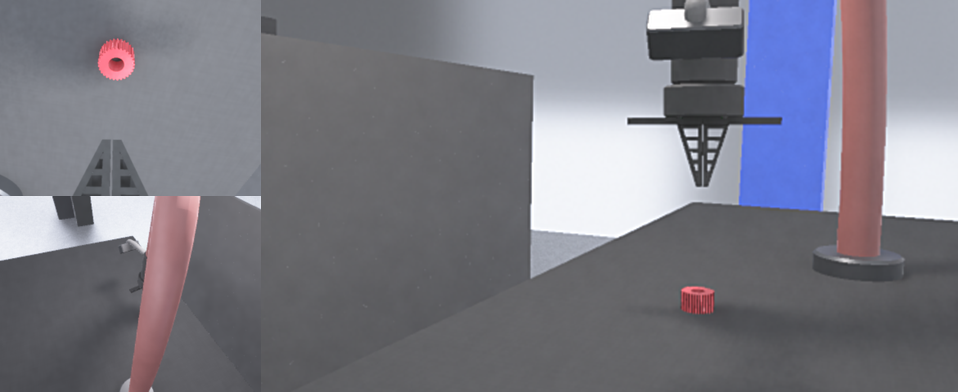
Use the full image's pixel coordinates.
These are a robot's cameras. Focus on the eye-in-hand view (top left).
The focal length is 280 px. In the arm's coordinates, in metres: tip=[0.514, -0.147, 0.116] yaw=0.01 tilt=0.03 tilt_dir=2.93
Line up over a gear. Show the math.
Gear: at (116, 66)
Where the gripper would land: (117, 51)
Gap right in the image ≈ 0.000 m
Gap up in the image ≈ -0.009 m
Image right, in the arm's axes = (cos(yaw), sin(yaw)) = (cos(0.01), sin(0.01)) = (1.000, 0.010)
Image up, in the arm's axes = (-sin(yaw), cos(yaw)) = (-0.010, 1.000)
Move = gap right × image right + gap up × image up = 0.000 × (1.000, 0.010) + (-0.009) × (-0.010, 1.000) = (0.000, -0.009) m
Goal = tip + move = (0.514, -0.147) + (0.000, -0.009) = (0.514, -0.156) m
Length of the move = √(0.000² + (-0.009)²) = 0.009 m
Already lined up (within 0.02 m)? 0.009 < 0.02, so yes
